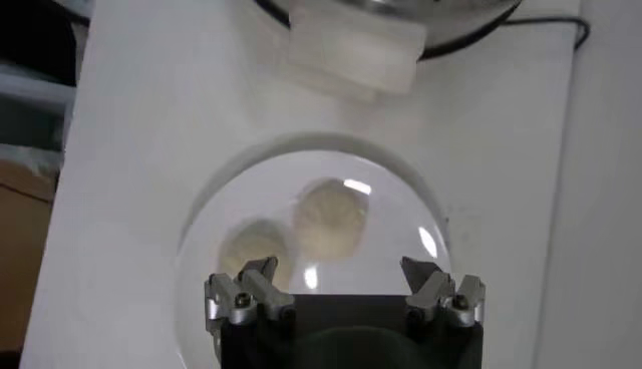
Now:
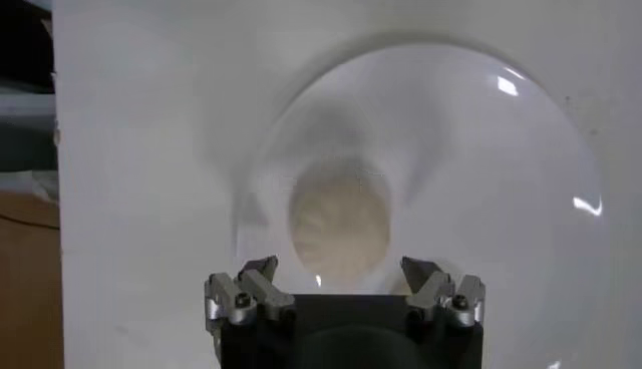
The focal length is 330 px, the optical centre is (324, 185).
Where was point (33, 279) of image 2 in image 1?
[7, 242]
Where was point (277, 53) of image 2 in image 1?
[237, 130]
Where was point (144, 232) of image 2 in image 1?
[109, 245]
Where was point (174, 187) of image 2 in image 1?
[138, 215]
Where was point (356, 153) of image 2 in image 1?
[279, 218]
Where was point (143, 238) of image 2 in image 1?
[107, 249]
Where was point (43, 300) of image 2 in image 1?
[12, 263]
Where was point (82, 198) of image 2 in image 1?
[67, 211]
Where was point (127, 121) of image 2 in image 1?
[114, 160]
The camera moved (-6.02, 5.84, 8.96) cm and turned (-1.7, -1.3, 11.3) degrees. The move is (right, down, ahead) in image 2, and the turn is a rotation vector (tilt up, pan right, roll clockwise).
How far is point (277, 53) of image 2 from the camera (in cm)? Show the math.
Match in image 1: (237, 130)
Lens distortion: small
Corrected for the turn = (237, 130) rotated by (1.7, 1.3, -11.3) degrees = (235, 138)
Parallax in y = 138 - 53 = 85 px
Pixels from centre = 138 - 185 = -47 px
Depth = (focal length * move down - pixels from centre * move ahead) / parallax = (330 * 5.84 - (-47) * 8.96) / 85 = (1927.2 - (-421.12)) / 85 = 2348.32 / 85 = 27.6 cm
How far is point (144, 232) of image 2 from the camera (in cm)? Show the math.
Match in image 1: (109, 245)
Lens distortion: small
Corrected for the turn = (109, 245) rotated by (1.7, 1.3, -11.3) degrees = (135, 274)
Parallax in y = 274 - 232 = 42 px
Pixels from centre = 274 - 185 = 89 px
Depth = (focal length * move down - pixels from centre * move ahead) / parallax = (330 * 5.84 - 89 * 8.96) / 42 = (1927.2 - 797.44) / 42 = 1129.76 / 42 = 26.9 cm
